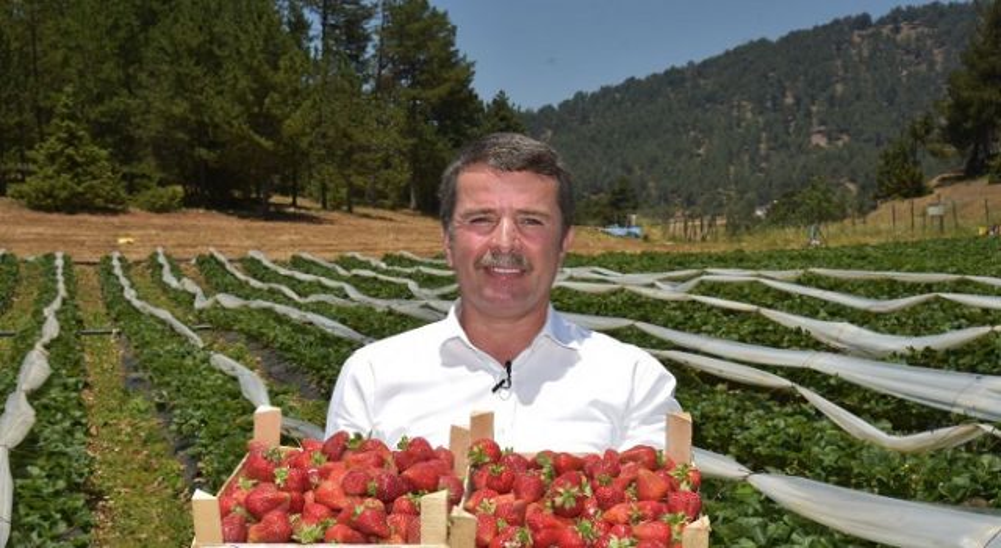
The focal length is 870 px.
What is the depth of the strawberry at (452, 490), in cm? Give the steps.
Opposite edges: (451, 472), (451, 505)
Actual span ≈ 9.0 cm
Apparent span = 505 - 472 = 33 px
Depth = focal length * actual span / apparent span = 870 * 9.0 / 33 = 237.3 cm
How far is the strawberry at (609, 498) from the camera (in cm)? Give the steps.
Opposite edges: (594, 496), (625, 496)
Actual span ≈ 8.4 cm
Apparent span = 625 - 594 = 31 px
Depth = focal length * actual span / apparent span = 870 * 8.4 / 31 = 235.7 cm
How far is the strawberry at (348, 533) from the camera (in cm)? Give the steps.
Opposite edges: (324, 537), (366, 539)
Actual span ≈ 10.7 cm
Apparent span = sqrt((366 - 324)^2 + (539 - 537)^2) = 42 px
Depth = focal length * actual span / apparent span = 870 * 10.7 / 42 = 221.6 cm
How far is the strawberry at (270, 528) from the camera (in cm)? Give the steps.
Opposite edges: (248, 531), (292, 531)
Actual span ≈ 11.2 cm
Apparent span = 292 - 248 = 44 px
Depth = focal length * actual span / apparent span = 870 * 11.2 / 44 = 221.5 cm
